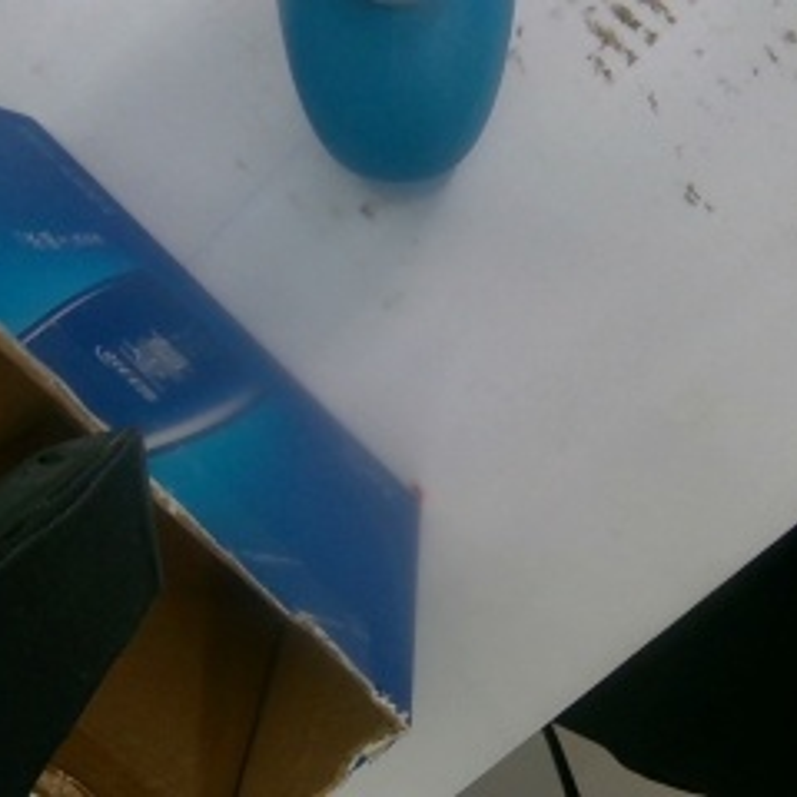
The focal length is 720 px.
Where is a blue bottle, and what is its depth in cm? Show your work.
Location: (393, 81)
Opposite edges: (297, 91), (496, 91)
Apparent size = 496 - 297 = 199 px
Actual size ≈ 7.5 cm
Depth = focal length × actual size / apparent size = 720 × 7.5 / 199 = 27.1 cm
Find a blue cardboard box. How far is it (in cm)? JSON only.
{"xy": [230, 436], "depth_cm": 23.3}
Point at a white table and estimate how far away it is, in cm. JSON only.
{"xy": [728, 317], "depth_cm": 33.6}
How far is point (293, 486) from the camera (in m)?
0.245
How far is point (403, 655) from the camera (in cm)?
22.0
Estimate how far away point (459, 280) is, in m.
0.330
